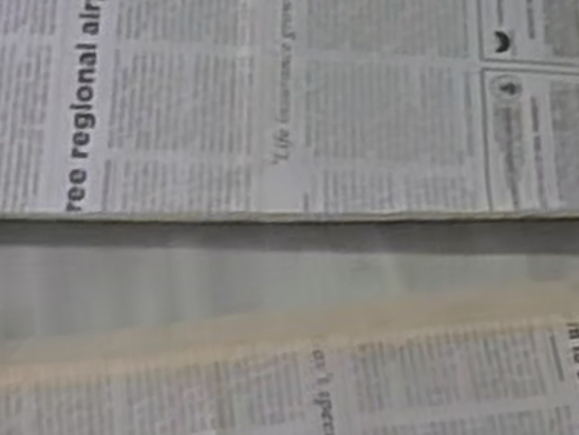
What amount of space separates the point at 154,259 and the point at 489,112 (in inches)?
6.18

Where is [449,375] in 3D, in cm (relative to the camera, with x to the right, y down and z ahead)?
(6.3, 6.2, 44.0)

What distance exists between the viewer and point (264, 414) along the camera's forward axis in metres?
0.429

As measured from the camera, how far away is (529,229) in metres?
0.460

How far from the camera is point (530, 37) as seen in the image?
0.490 metres

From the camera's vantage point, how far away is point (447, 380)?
0.439 meters

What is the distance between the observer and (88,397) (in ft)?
1.396

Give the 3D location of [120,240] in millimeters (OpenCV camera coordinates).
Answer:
(-68, 9, 445)

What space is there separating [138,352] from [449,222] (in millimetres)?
137

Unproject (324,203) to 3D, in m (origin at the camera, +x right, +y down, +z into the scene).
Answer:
(0.014, -0.006, 0.457)

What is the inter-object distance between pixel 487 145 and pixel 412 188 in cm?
3.9

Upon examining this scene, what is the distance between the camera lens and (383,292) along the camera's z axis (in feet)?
1.478

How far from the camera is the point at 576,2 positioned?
1.630 ft

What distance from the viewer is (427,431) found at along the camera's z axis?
0.432 metres

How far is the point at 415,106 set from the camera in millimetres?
476

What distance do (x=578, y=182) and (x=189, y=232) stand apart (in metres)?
0.165
